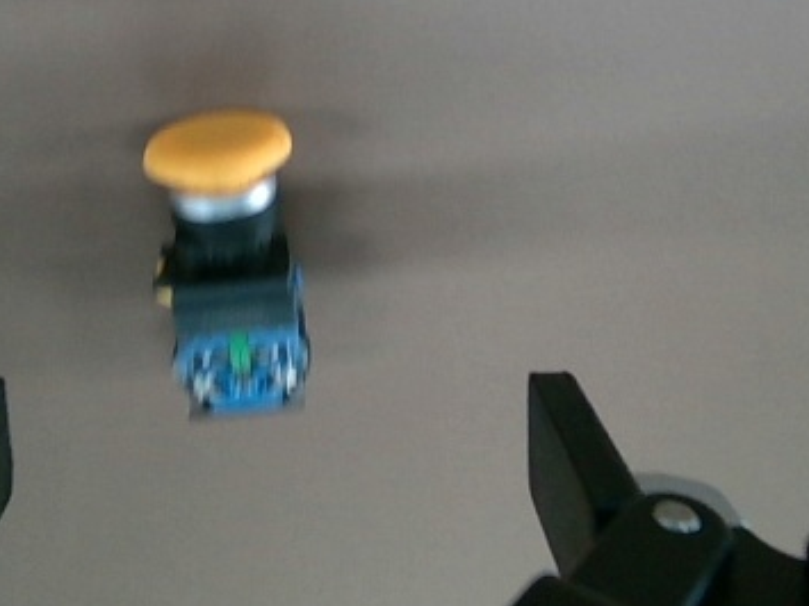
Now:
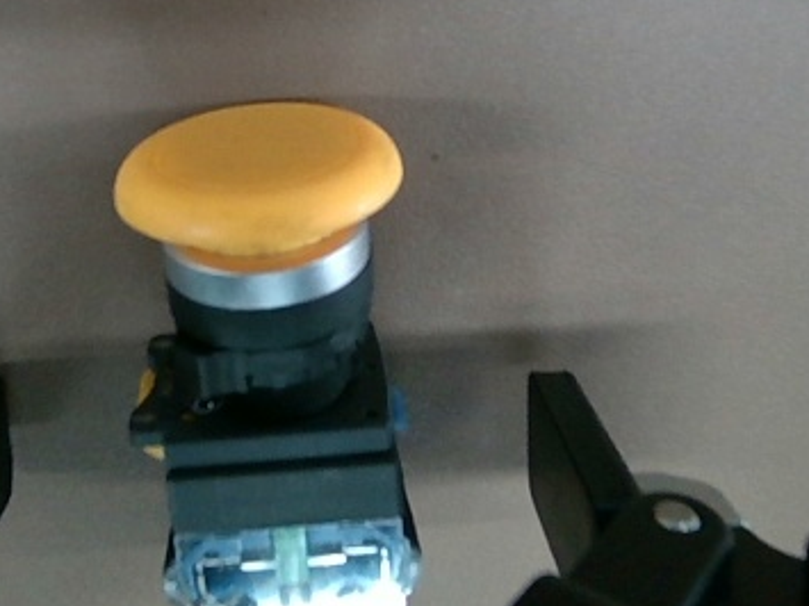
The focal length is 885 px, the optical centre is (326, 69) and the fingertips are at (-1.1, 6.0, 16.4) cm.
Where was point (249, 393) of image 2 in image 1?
[214, 265]
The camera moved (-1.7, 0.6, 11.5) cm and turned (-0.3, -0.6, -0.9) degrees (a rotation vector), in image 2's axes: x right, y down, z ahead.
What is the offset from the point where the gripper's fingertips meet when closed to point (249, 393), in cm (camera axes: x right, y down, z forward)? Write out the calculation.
Same point in image 1: (214, 265)
Lens distortion: small
With the camera's turn undone = (214, 265) rotated by (0.3, 0.6, 0.9) degrees = (221, 258)
Disparity in y = 258 - 393 = -135 px
Pixels from centre = 258 - 69 = 189 px
Depth = (focal length · move down - pixels from centre · move ahead) / disparity = (885 · 0.6 - 189 · 11.5) / (-135) = (531 - 2173.5) / (-135) = -1642.5 / (-135) = 12.2 cm
Right of the camera = (x - centre x) · depth / focal length = (249 - 326) · 12.2 / 885 = -1.1 cm
Down from the camera = (y - centre y) · depth / focal length = (393 - 69) · 12.2 / 885 = 4.5 cm
Offset = (right, down, depth) - fingertips = (-1.1, 4.5, 12.2) - (-1.1, 6.0, 16.4) = (0.0, -1.5, -4.2) cm
If I closed now, would that point be between the fingertips? no
